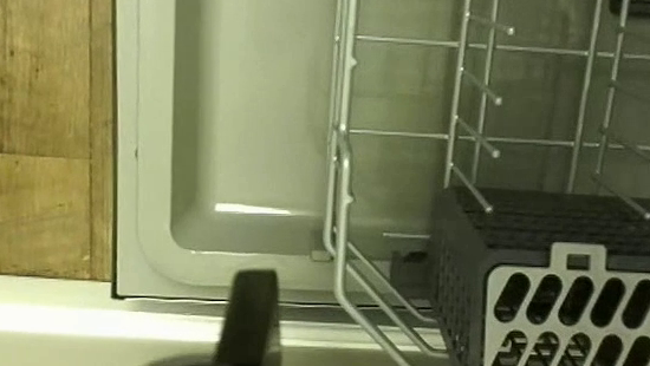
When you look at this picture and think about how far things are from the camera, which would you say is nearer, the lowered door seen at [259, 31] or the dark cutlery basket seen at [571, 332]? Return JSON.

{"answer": "dark cutlery basket"}

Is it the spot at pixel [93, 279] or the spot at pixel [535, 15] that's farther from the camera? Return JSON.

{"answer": "spot at pixel [93, 279]"}

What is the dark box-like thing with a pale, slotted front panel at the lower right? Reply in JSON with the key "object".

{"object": "cutlery basket"}

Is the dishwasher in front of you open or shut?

The dishwasher is open.

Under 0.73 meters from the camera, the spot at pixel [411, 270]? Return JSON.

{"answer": true}

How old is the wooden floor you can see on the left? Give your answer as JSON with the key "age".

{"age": "can't tell from the photo"}

